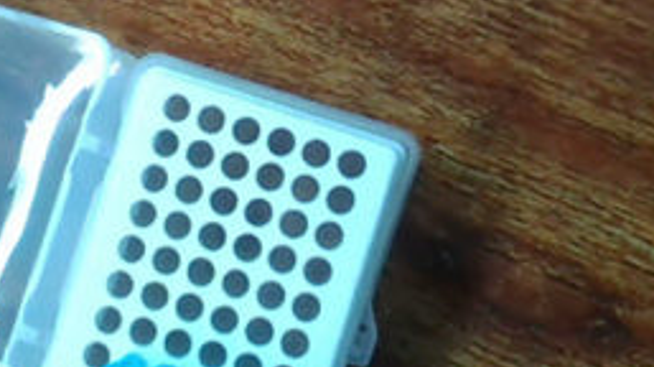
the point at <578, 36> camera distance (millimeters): 376
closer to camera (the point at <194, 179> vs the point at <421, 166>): point at <194, 179>
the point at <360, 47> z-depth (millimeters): 378
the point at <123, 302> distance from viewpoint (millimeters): 324
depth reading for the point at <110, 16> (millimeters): 381
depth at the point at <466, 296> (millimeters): 378
